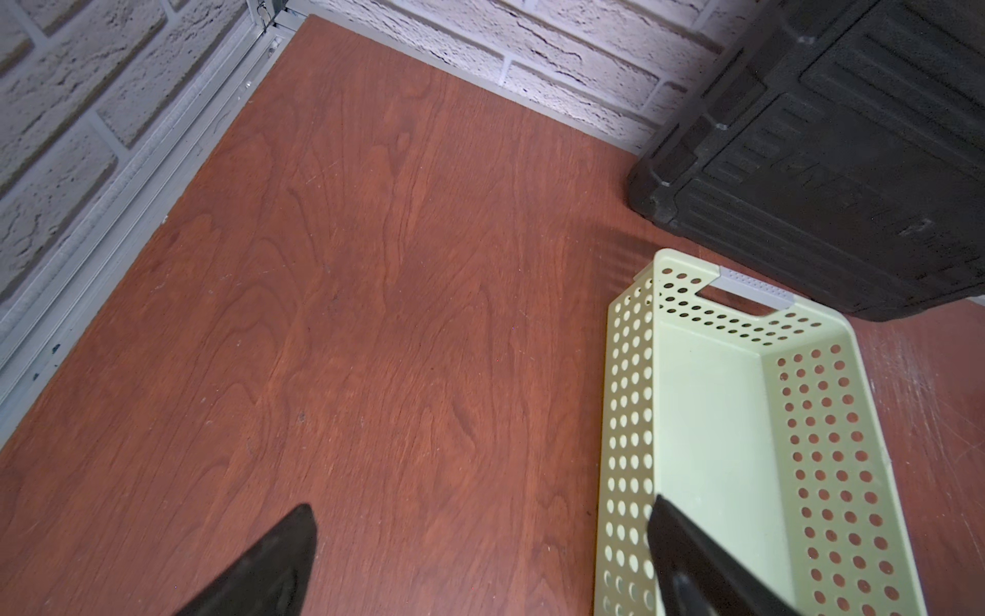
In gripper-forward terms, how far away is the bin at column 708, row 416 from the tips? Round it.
Around 20 cm forward.
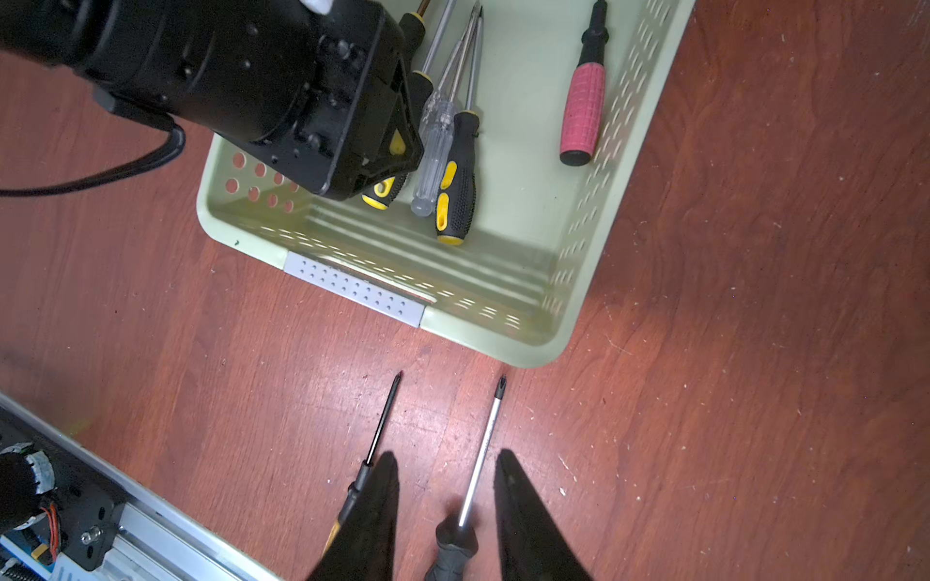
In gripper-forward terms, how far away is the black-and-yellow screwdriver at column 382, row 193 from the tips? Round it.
Around 17 cm forward.
